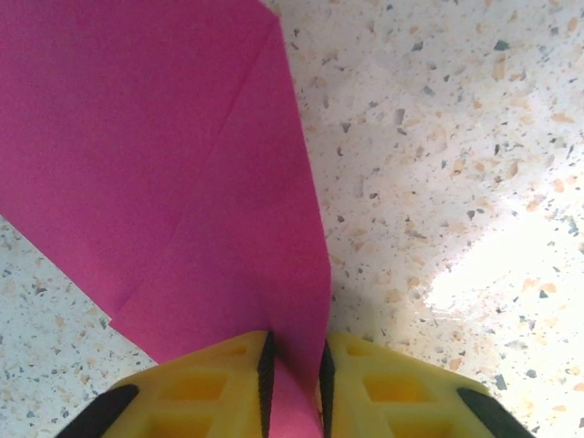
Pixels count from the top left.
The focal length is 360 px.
Operator: For this image, determine the depth of the spot at pixel (542, 28). Give it in cm. A rough figure will do.
Robot: 8 centimeters.
Operator: How far off is the creased pink paper located at (182, 182) from whoever took this picture (cm)? A rough figure will do.
Robot: 9 centimeters.
Operator: Along the viewing direction, how far away is the spot at pixel (181, 378) (cm)? A rough figure will do.
Robot: 7 centimeters.
Operator: what is distance between the spot at pixel (65, 191) and the creased pink paper located at (182, 182)
Give it in cm. A rough figure will do.
Robot: 3 centimeters.
Operator: Which is the more distant of the spot at pixel (136, 324) and the spot at pixel (552, 136)?
Robot: The spot at pixel (136, 324).
Operator: what is distance of the spot at pixel (65, 191) to the camera
Give it in cm. A rough figure will do.
Robot: 10 centimeters.
